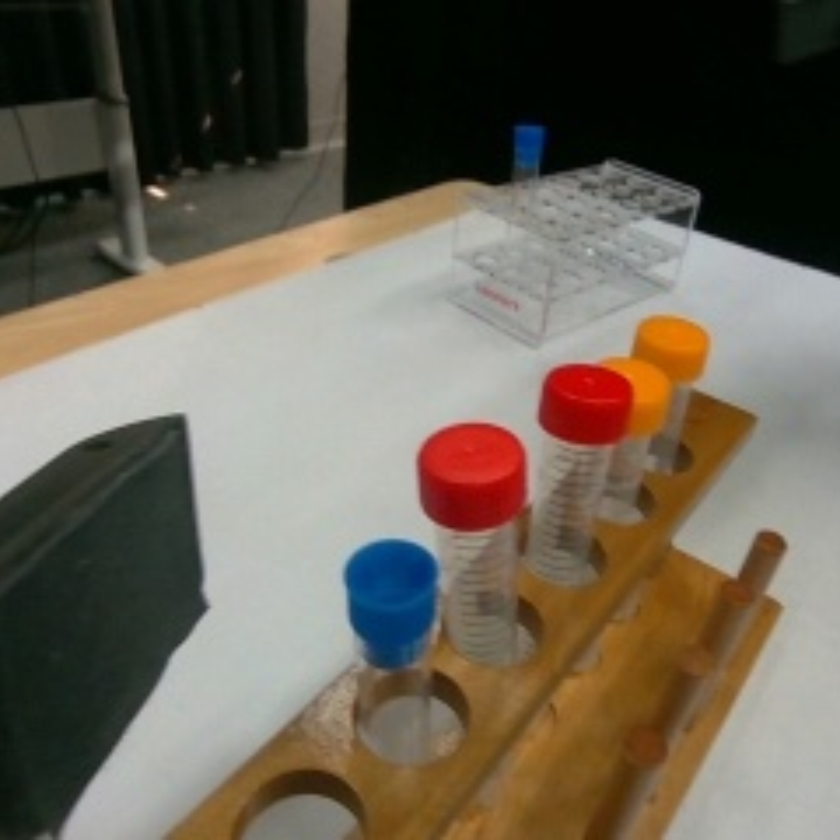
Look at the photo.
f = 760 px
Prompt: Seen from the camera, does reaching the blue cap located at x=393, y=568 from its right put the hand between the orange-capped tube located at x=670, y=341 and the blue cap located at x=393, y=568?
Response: Yes

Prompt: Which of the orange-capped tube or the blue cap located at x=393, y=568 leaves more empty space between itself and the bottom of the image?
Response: The orange-capped tube

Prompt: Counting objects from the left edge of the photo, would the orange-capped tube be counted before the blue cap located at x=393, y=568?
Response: No

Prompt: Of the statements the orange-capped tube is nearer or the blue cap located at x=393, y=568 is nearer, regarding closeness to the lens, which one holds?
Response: The blue cap is nearer

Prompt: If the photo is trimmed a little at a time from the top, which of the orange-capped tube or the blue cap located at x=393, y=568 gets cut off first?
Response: The orange-capped tube

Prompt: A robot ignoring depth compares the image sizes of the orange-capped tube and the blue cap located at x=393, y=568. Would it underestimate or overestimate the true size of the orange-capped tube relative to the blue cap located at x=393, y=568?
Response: Underestimate

